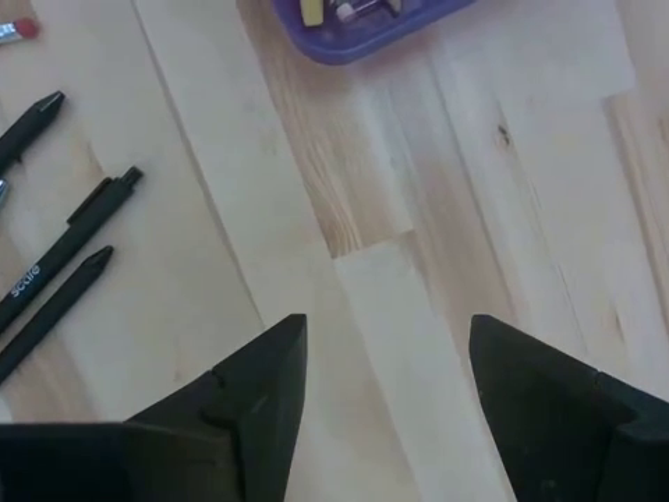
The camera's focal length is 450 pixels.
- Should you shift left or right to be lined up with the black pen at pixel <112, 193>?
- Left
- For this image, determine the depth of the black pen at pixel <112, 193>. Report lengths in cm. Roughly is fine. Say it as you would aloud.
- Twenty-one centimetres
